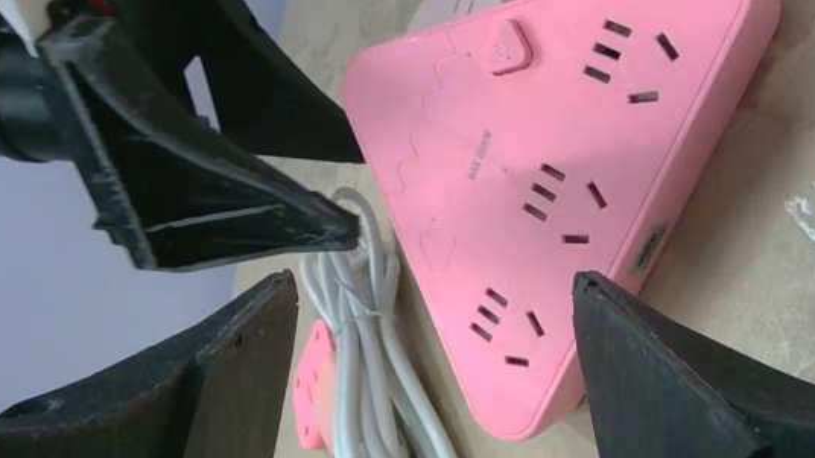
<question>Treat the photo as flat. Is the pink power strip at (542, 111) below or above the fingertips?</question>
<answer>above</answer>
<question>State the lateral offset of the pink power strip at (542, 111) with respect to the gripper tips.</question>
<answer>2.9cm to the right</answer>
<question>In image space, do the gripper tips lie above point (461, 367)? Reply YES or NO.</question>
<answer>YES</answer>
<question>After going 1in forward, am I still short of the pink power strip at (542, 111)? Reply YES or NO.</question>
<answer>YES</answer>
